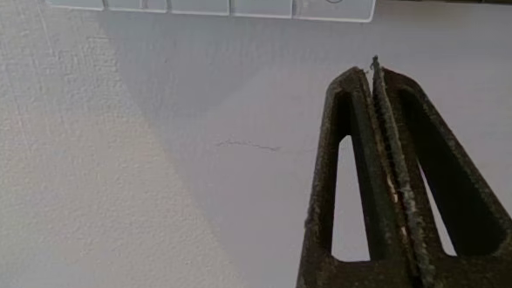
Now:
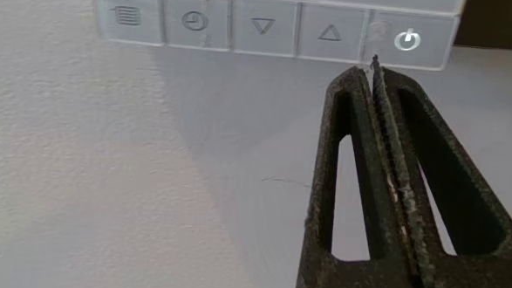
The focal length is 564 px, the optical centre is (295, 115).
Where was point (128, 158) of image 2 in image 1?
[87, 127]
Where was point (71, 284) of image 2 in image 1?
[44, 257]
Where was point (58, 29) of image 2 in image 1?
[6, 1]
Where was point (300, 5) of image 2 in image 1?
out of view
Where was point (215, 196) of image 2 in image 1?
[174, 162]
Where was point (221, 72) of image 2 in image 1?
[167, 36]
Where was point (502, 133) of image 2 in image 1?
[442, 84]
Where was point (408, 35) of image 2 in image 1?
out of view
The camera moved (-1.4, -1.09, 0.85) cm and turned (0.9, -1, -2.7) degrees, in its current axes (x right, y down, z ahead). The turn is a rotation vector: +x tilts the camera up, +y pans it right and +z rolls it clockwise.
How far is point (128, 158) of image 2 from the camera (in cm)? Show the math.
Match in image 1: (87, 127)
Lens distortion: small
With the camera's turn undone = (87, 127) rotated by (-0.9, 1, 2.7) degrees = (98, 126)
Parallax in y = 126 - 158 = -32 px
Pixels from centre = 126 - 115 = 11 px
Depth = (focal length * move down - pixels from centre * move ahead) / parallax = (564 * (-1.09) - 11 * 0.85) / (-32) = (-614.76 - 9.35) / (-32) = -624.11 / (-32) = 19.5 cm
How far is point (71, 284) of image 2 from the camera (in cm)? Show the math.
Match in image 1: (44, 257)
Lens distortion: small
With the camera's turn undone = (44, 257) rotated by (-0.9, 1, 2.7) degrees = (48, 254)
Parallax in y = 254 - 284 = -30 px
Pixels from centre = 254 - 115 = 139 px
Depth = (focal length * move down - pixels from centre * move ahead) / parallax = (564 * (-1.09) - 139 * 0.85) / (-30) = (-614.76 - 118.15) / (-30) = -732.91 / (-30) = 24.4 cm
